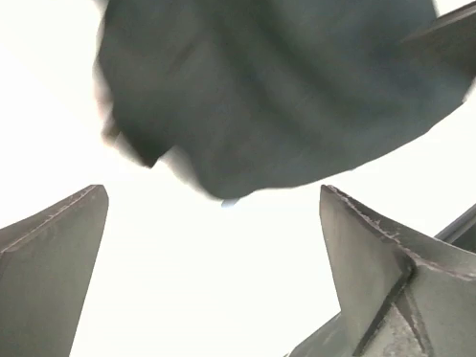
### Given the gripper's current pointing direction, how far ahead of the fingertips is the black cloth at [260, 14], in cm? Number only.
17.7

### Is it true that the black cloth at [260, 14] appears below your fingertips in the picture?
no

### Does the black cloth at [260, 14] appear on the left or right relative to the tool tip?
right

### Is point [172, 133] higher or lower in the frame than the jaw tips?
higher

